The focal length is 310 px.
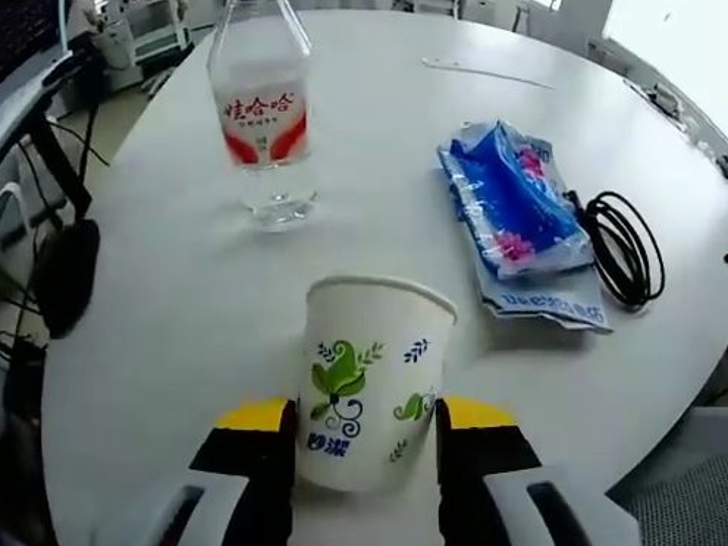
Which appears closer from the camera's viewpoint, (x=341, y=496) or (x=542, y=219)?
(x=341, y=496)

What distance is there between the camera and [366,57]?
0.420m

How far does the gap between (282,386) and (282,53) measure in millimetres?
168

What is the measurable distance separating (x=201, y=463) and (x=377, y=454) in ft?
0.183

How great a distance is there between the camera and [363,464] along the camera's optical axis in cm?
8.8

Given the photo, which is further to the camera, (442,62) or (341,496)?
(442,62)

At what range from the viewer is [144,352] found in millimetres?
155

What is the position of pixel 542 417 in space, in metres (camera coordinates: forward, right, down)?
(0.151, 0.108, 0.089)

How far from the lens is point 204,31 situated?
8.556 ft

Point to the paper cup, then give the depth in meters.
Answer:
[370,380], 0.099 meters

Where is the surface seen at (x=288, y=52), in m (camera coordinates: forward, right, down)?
(0.114, -0.035, -0.102)

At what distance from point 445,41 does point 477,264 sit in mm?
634

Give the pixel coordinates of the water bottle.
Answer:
(264,85)

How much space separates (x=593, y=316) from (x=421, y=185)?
0.560ft

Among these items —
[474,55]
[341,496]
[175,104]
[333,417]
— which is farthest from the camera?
[474,55]

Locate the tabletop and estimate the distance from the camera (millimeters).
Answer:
(372,122), 299 millimeters

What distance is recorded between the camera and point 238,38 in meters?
0.101

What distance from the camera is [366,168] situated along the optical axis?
25.5cm

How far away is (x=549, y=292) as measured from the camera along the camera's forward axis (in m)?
0.181

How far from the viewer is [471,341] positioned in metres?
0.177
